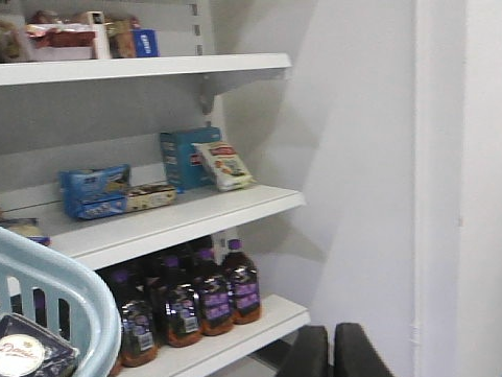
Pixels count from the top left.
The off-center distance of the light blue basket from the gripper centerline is 183 millimetres to the left.
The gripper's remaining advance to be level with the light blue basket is 190 millimetres.
